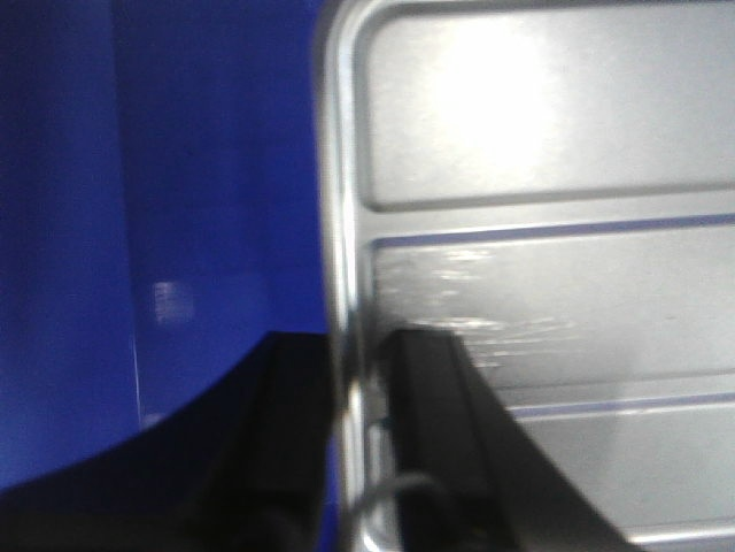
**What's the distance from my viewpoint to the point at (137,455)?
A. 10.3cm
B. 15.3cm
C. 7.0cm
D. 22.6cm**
C

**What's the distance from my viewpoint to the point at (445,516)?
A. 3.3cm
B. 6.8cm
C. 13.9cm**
B

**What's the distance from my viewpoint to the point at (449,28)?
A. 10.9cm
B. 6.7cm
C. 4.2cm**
A

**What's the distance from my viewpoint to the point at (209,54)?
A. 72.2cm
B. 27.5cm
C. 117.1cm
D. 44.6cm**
B

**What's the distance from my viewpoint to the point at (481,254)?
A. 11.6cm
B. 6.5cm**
A

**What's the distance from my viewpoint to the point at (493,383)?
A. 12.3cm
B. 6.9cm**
A

